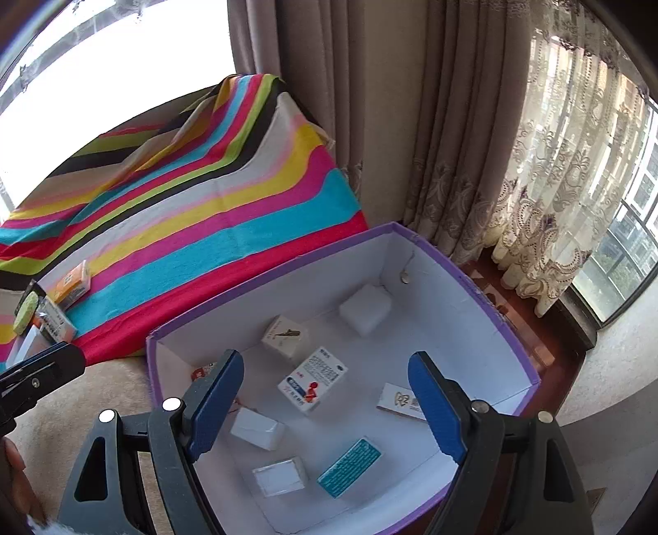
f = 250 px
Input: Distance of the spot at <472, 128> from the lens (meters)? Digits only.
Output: 0.564
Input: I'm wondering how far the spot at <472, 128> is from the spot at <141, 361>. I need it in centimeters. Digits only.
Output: 91.7
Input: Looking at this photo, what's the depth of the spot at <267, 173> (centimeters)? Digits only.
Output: 37.5
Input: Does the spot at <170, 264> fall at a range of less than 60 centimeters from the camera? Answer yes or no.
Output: Yes.
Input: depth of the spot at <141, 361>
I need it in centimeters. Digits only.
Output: 20.2
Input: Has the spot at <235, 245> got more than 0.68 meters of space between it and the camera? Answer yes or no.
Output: No.
